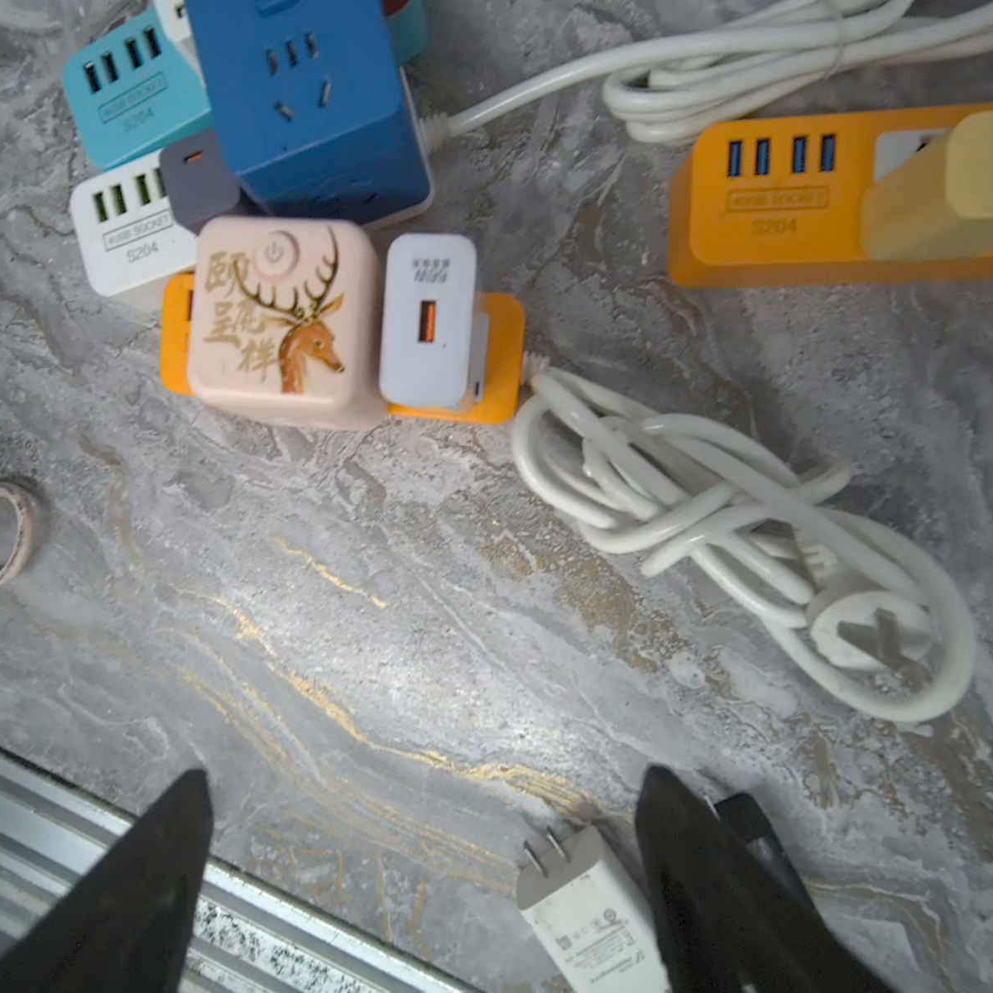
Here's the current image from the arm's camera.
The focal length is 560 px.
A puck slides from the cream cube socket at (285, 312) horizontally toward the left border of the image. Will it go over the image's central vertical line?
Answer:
no
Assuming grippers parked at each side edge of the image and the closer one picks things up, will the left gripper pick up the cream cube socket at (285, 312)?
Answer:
yes
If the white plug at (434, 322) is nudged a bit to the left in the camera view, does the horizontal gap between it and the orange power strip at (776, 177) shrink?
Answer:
no
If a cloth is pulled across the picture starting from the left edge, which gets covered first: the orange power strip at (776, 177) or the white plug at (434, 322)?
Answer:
the white plug
